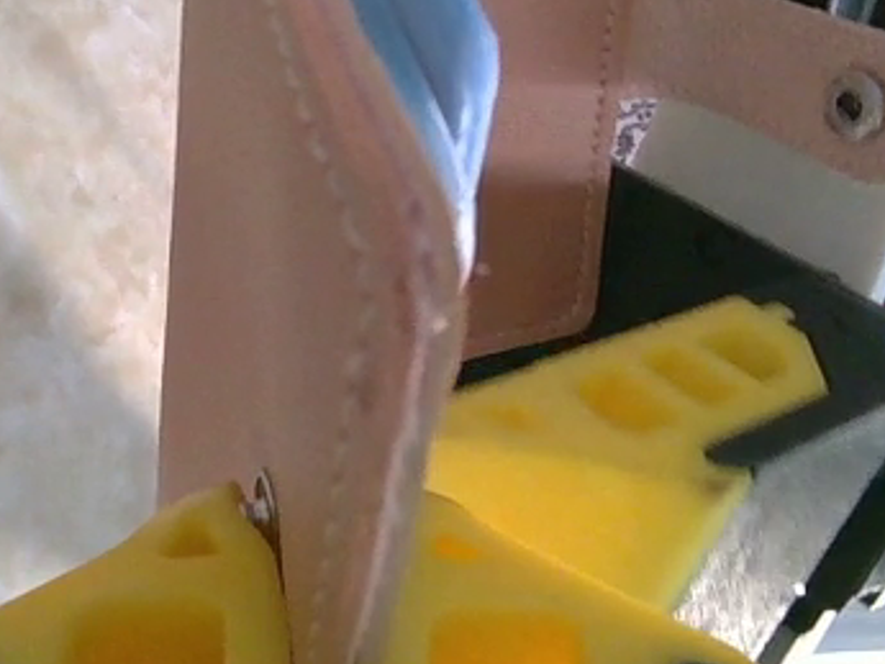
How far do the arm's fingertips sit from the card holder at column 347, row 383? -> 4.2 centimeters.
